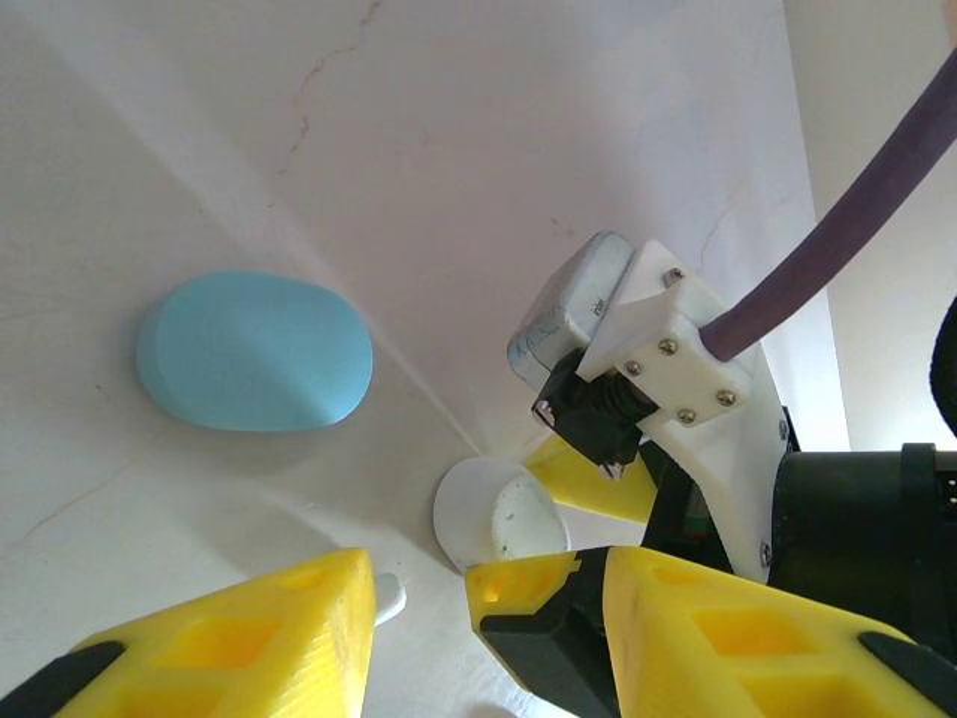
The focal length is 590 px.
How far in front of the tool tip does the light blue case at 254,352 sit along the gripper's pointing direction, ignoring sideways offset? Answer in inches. 2.5 in
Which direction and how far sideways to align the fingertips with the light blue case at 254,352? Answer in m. 0.058 m to the left
